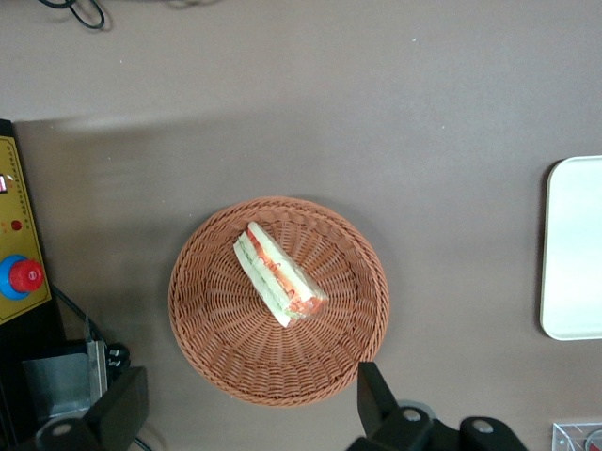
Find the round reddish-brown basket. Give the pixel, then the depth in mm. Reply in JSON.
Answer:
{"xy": [203, 339], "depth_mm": 512}

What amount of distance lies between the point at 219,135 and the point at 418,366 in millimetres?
447

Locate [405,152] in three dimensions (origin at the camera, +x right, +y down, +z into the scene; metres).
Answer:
(0.141, -0.107, 0.501)

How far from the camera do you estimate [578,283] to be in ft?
1.719

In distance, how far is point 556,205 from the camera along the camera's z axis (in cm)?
50.6

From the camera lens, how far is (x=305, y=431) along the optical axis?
570 millimetres

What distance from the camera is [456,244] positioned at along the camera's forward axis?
1.708 feet

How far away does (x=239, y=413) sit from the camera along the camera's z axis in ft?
1.857

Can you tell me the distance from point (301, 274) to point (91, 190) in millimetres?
327

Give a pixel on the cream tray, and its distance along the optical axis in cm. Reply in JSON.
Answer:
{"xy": [574, 247], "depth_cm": 51.5}

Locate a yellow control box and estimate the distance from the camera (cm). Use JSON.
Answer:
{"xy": [14, 245], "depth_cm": 46.8}

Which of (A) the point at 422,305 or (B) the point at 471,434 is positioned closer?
(B) the point at 471,434

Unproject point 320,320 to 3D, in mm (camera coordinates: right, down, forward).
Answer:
(24, 131, 527)

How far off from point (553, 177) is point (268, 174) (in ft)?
1.292

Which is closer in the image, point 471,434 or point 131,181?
point 471,434

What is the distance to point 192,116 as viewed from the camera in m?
0.497

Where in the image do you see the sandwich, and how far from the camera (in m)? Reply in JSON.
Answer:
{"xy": [277, 273], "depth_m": 0.429}

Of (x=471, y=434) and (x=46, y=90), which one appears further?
(x=46, y=90)

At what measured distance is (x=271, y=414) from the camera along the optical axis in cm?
56.6

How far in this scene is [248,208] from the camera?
1.506ft

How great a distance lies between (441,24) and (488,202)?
24.6 centimetres
